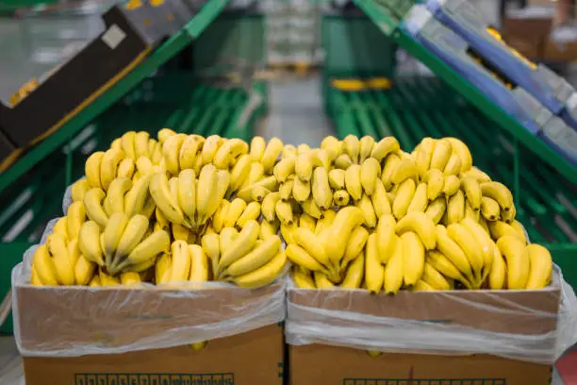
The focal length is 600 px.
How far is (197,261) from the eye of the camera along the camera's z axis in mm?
2072

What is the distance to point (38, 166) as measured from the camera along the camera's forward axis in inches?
160

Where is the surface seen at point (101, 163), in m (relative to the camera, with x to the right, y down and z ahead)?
(-0.78, -0.12, 2.51)

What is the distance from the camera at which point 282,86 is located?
10375mm

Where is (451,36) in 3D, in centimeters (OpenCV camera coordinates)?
(91, -88, 337)

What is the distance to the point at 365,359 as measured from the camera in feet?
6.72

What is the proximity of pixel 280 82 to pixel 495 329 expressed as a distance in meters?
9.09

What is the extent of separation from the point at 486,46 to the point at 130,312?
2.45 m

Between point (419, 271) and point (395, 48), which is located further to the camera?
point (395, 48)

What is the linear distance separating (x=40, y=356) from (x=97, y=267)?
0.35 meters

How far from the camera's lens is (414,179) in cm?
240

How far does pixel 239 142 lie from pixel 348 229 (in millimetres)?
771

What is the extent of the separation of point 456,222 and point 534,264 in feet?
1.02

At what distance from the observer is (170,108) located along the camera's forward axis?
5535 millimetres

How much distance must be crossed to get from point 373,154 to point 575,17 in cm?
744

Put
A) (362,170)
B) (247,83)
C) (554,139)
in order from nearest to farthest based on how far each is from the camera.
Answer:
(362,170) < (554,139) < (247,83)

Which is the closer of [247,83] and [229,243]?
[229,243]

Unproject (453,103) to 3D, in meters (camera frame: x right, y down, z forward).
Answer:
(1.55, -0.84, 5.64)

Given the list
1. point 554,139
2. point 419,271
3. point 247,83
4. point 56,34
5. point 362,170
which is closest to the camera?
point 419,271

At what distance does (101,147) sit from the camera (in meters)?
4.35

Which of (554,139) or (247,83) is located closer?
(554,139)

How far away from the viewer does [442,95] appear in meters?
5.99

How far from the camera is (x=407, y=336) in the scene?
199 cm
